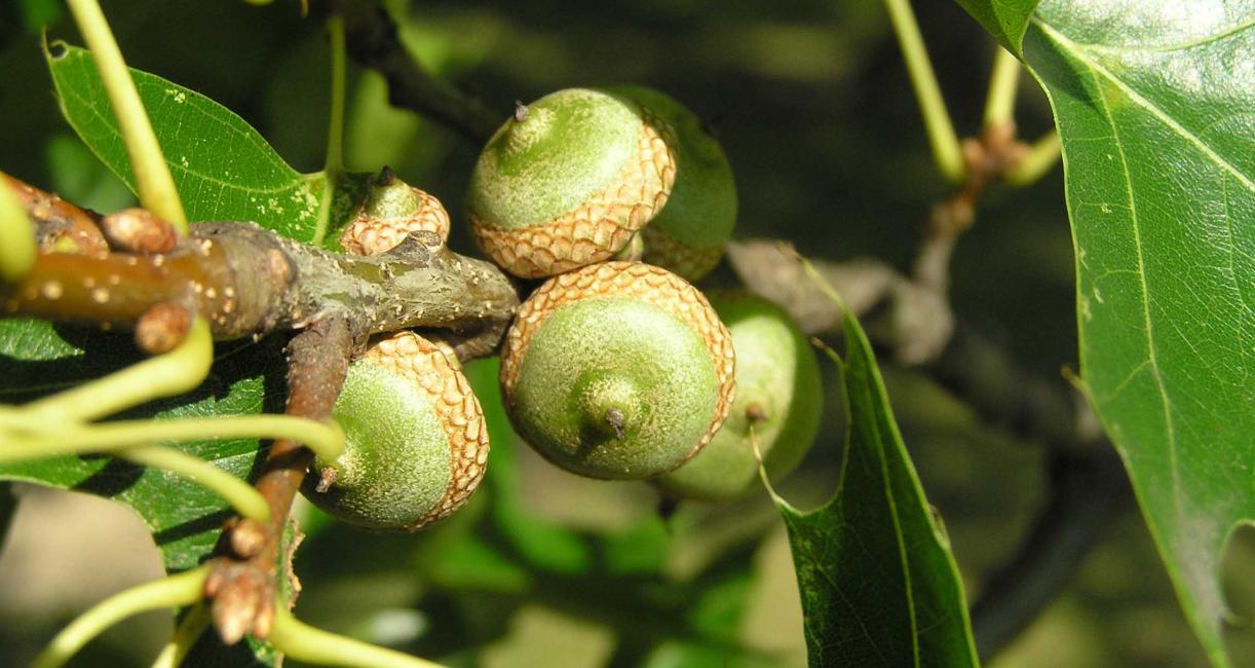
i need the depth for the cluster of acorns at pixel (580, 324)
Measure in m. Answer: 0.123
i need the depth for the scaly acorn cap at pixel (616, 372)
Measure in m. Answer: 0.121
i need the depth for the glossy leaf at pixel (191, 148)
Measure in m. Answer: 0.126
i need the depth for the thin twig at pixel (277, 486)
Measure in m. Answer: 0.104
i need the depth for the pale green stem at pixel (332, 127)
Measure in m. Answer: 0.139
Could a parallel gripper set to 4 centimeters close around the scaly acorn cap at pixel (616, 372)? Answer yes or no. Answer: Yes.
